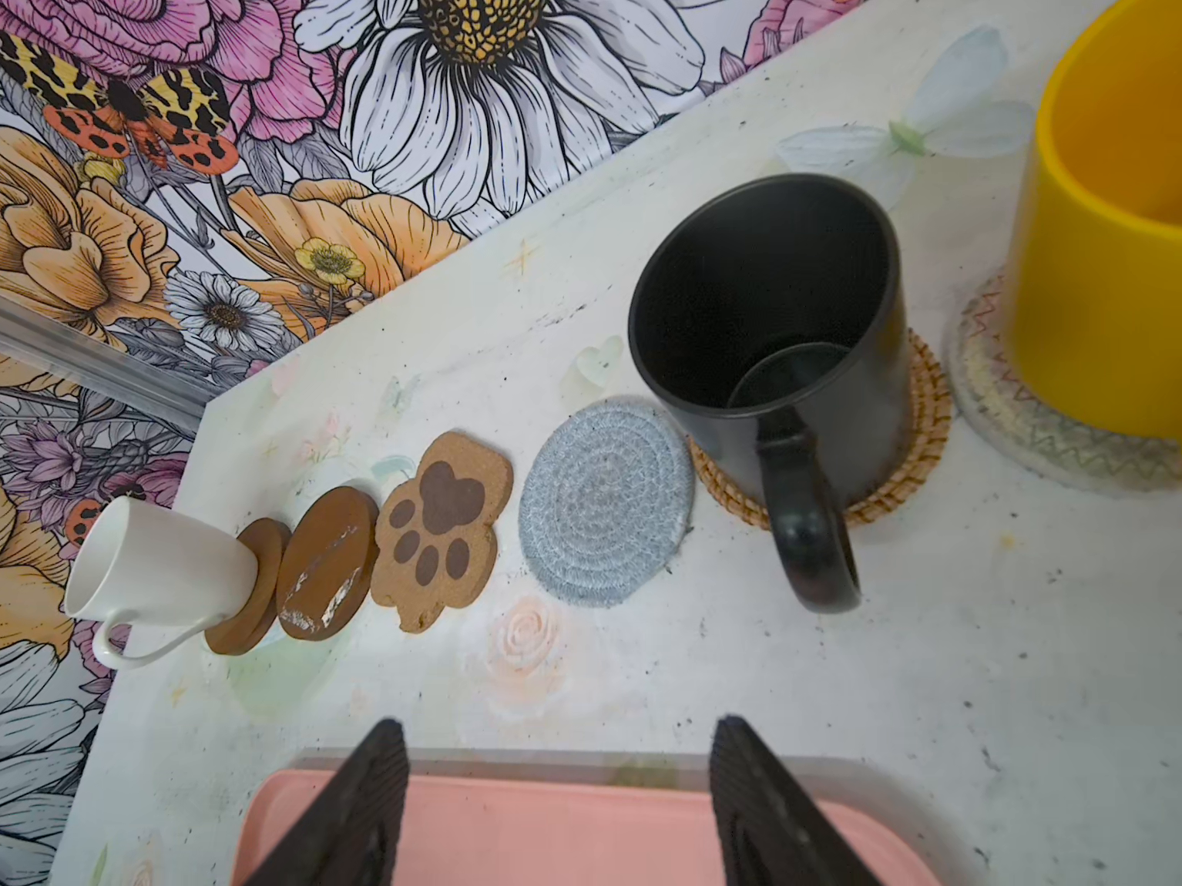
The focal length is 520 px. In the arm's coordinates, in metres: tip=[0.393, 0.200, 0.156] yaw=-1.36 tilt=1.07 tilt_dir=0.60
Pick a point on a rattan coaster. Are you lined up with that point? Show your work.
Rattan coaster: pixel (925, 409)
Spot straight below the gripper: (763, 741)
Gap right in the image ≈ 0.085 m
Gap up in the image ≈ 0.111 m
Image right, in the arm's axes = (cos(yaw), sin(yaw)) = (cos(-1.36), sin(-1.36)) = (0.209, -0.978)
Image up, in the arm's axes = (-sin(yaw), cos(yaw)) = (0.978, 0.209)
Move = gap right × image right + gap up × image up = 0.085 × (0.209, -0.978) + 0.111 × (0.978, 0.209) = (0.126, -0.060) m
New position = tip + move = (0.393, 0.200) + (0.126, -0.060) = (0.519, 0.140) m
Length of the move = √(0.126² + (-0.060)²) = 0.140 m
Lined up (within 0.02 m)? 0.140 ≥ 0.02, so no
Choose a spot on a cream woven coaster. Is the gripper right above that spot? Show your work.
Cream woven coaster: pixel (1033, 434)
Spot straight below the gripper: (763, 741)
Gap right in the image ≈ 0.113 m
Gap up in the image ≈ 0.091 m
Image right, in the arm's axes = (cos(yaw), sin(yaw)) = (cos(-1.36), sin(-1.36)) = (0.209, -0.978)
Image up, in the arm's axes = (-sin(yaw), cos(yaw)) = (0.978, 0.209)
Move = gap right × image right + gap up × image up = 0.113 × (0.209, -0.978) + 0.091 × (0.978, 0.209) = (0.113, -0.091) m
New position = tip + move = (0.393, 0.200) + (0.113, -0.091) = (0.506, 0.109) m
Length of the move = √(0.113² + (-0.091)²) = 0.145 m
Lined up (within 0.02 m)? 0.145 ≥ 0.02, so no
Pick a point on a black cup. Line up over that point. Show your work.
Black cup: pixel (770, 337)
Spot straight below the gripper: (763, 741)
Gap right in the image ≈ 0.038 m
Gap up in the image ≈ 0.147 m
Image right, in the arm's axes = (cos(yaw), sin(yaw)) = (cos(-1.36), sin(-1.36)) = (0.209, -0.978)
Image up, in the arm's axes = (-sin(yaw), cos(yaw)) = (0.978, 0.209)
Move = gap right × image right + gap up × image up = 0.038 × (0.209, -0.978) + 0.147 × (0.978, 0.209) = (0.152, -0.006) m
New position = tip + move = (0.393, 0.200) + (0.152, -0.006) = (0.545, 0.194) m
Length of the move = √(0.152² + (-0.006)²) = 0.152 m
Lined up before moving (within 0.02 m)? 0.152 ≥ 0.02, so no
